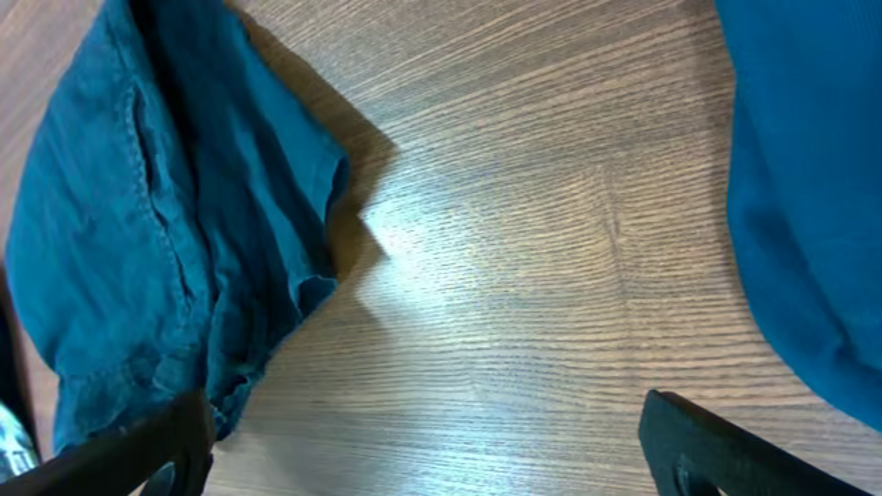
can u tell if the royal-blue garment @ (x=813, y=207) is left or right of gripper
Right, no doubt.

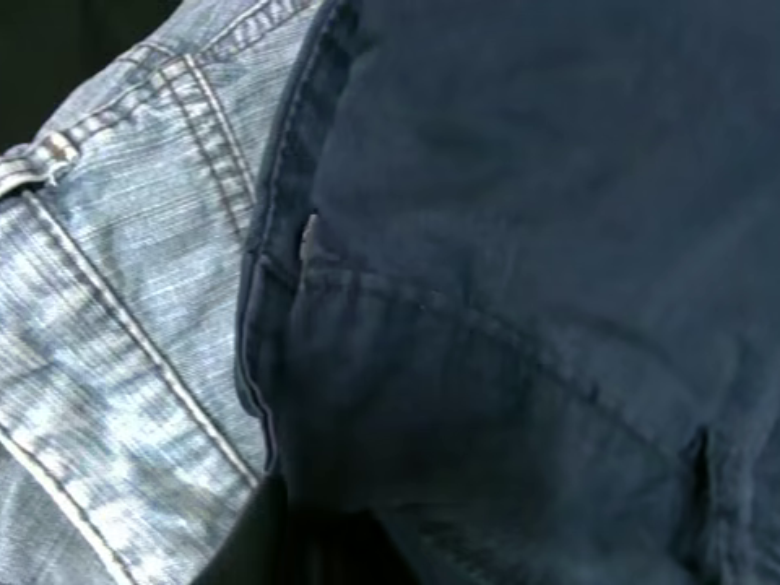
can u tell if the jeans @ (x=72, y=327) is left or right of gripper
Left, no doubt.

